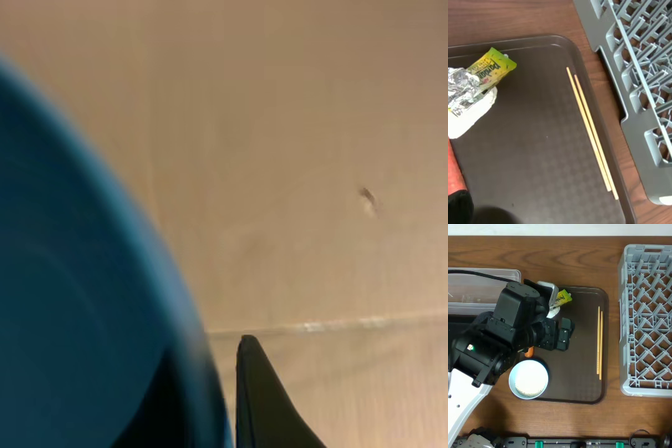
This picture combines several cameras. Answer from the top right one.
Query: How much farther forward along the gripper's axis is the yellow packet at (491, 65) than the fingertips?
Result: Approximately 0.296 m.
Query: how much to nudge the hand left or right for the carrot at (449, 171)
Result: Approximately 0.181 m to the left.
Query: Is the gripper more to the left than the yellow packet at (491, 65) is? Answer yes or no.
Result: no
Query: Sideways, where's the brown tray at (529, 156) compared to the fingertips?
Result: Looks like 0.080 m to the left.
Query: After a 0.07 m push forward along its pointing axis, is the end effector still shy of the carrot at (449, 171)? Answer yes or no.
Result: yes
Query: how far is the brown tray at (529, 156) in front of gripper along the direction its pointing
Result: It's 0.234 m.
